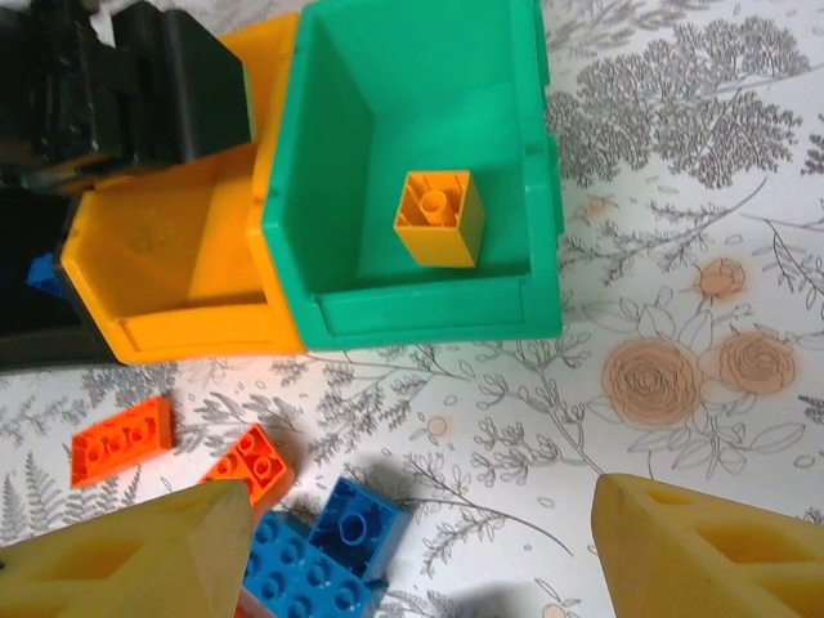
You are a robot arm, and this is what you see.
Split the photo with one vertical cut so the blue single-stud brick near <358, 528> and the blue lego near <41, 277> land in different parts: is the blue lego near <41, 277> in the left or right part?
left
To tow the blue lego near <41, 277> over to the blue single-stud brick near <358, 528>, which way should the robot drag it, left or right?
right
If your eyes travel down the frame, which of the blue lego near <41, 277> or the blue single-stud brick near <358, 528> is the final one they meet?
the blue single-stud brick
